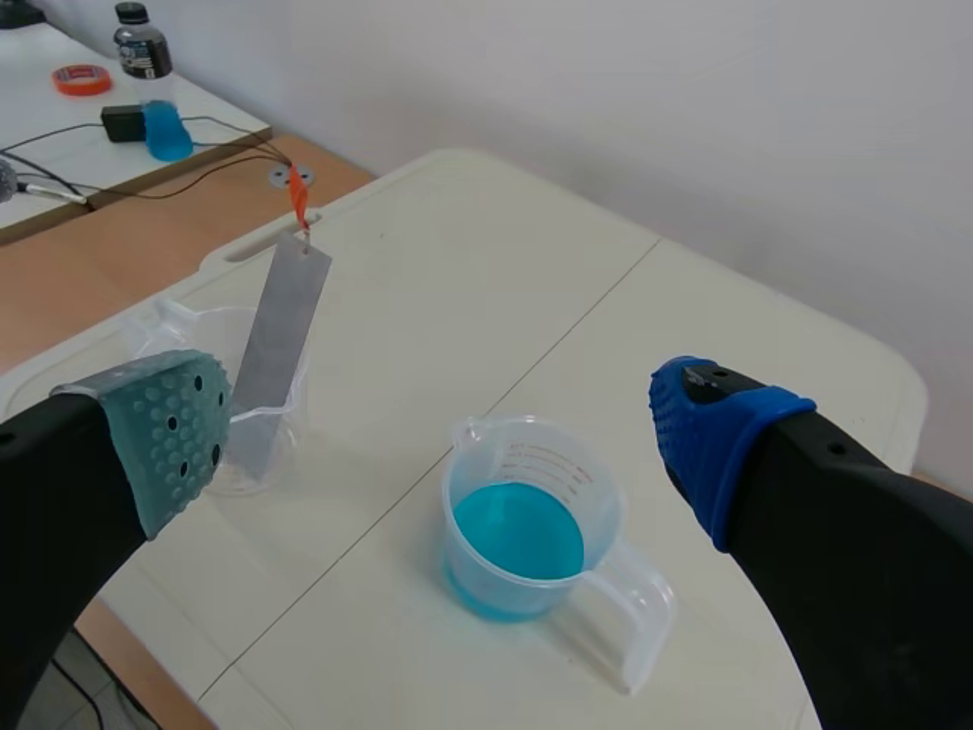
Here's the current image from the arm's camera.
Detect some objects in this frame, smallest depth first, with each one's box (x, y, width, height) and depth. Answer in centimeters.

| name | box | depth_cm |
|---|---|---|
| measuring cup | [123, 298, 184, 198] | 33.0 |
| measuring cup | [442, 415, 235, 277] | 33.3 |
| plastic bottle | [114, 2, 79, 159] | 82.9 |
| black power adapter | [100, 105, 46, 38] | 94.7 |
| orange tape roll | [52, 64, 61, 32] | 105.6 |

